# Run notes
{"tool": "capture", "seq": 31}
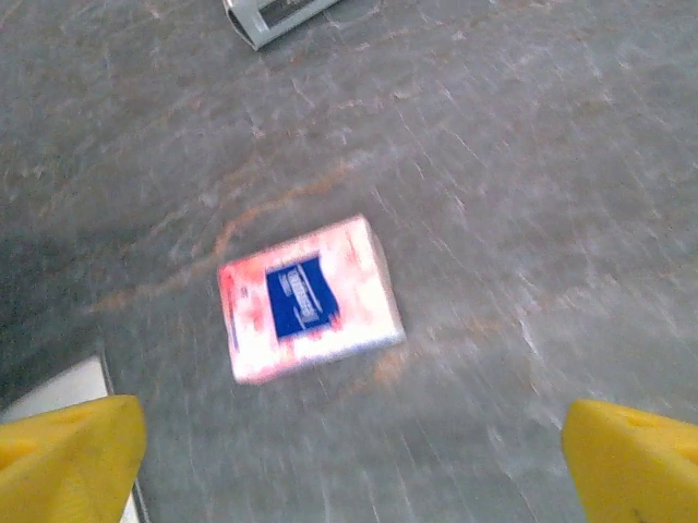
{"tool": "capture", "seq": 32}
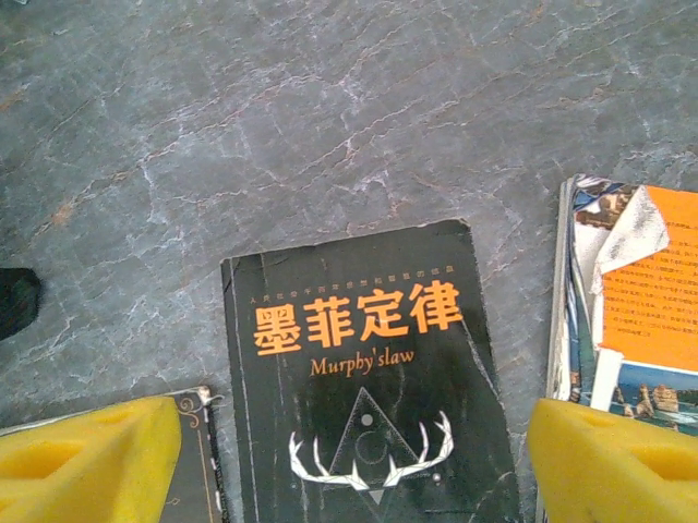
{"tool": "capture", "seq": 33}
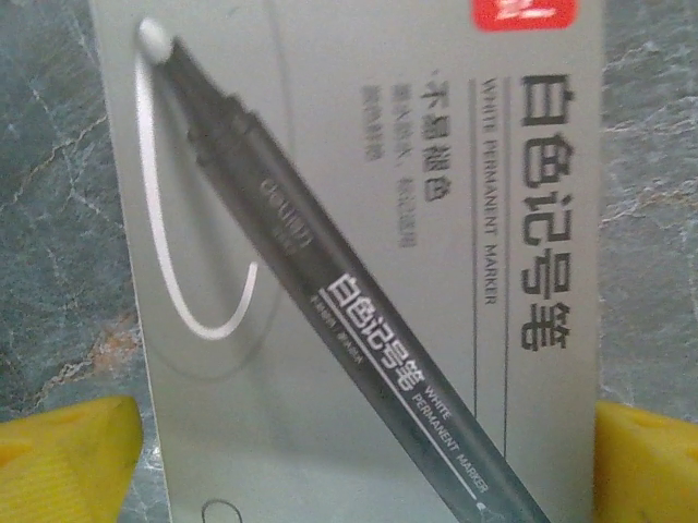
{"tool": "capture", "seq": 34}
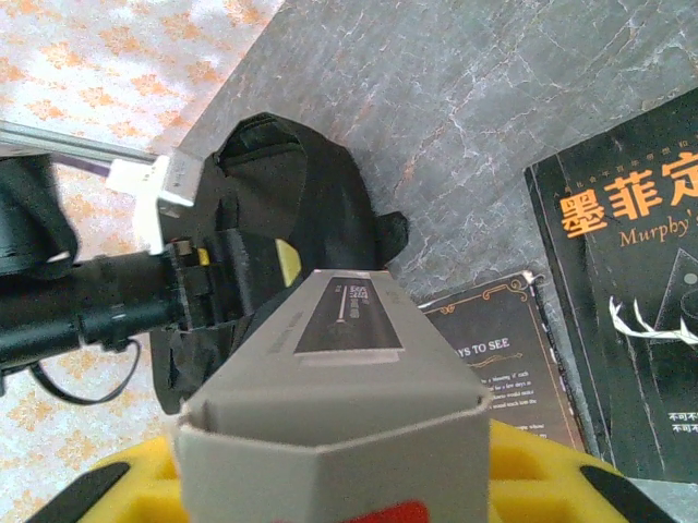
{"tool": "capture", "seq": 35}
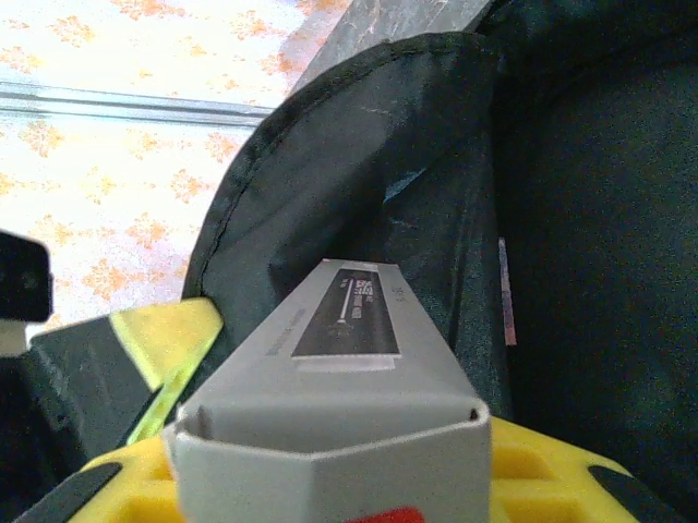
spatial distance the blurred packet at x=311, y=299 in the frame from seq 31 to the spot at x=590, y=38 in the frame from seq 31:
7.3 inches
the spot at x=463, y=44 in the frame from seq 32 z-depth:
11.4 inches
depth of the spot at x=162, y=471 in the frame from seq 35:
2.6 inches
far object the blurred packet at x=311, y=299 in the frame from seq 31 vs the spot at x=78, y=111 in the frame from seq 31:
the spot at x=78, y=111 in the frame from seq 31
